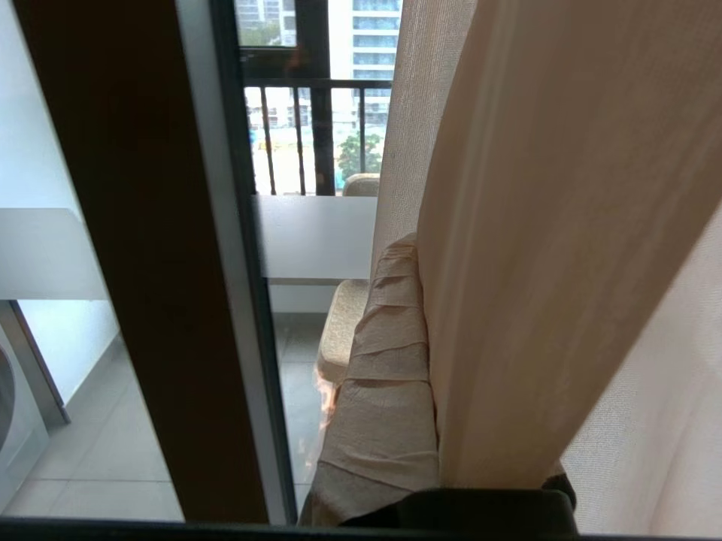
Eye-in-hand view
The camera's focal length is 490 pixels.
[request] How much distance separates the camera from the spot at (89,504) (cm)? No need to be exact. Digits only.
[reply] 147
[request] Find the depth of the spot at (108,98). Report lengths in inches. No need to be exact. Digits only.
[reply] 12
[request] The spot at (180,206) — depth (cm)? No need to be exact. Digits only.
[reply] 34
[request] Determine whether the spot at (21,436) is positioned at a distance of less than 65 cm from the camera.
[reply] no
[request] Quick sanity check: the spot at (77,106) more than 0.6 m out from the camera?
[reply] no
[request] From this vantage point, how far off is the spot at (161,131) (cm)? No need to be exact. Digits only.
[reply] 31
